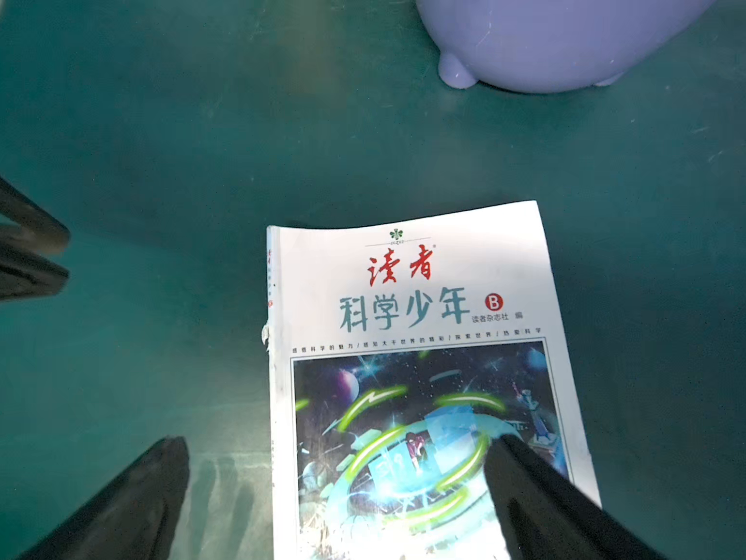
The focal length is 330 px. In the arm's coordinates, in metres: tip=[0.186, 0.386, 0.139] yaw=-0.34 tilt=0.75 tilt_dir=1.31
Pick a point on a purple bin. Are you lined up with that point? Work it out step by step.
Purple bin: pixel (520, 45)
Going straight down, the gripper lands at: (344, 417)
Error right in the image ≈ 0.118 m
Error up in the image ≈ 0.222 m
Image right, in the arm's axes = (cos(yaw), sin(yaw)) = (cos(-0.34), sin(-0.34)) = (0.943, -0.333)
Image up, in the arm's axes = (-sin(yaw), cos(yaw)) = (0.333, 0.943)
Move = error right × image right + error up × image up = 0.118 × (0.943, -0.333) + 0.222 × (0.333, 0.943) = (0.185, 0.170) m
Target = tip + move = (0.186, 0.386) + (0.185, 0.170) = (0.371, 0.556) m
Distance to move = √(0.185² + 0.170²) = 0.251 m
Lined up (within 0.02 m)? 0.251 ≥ 0.02, so no
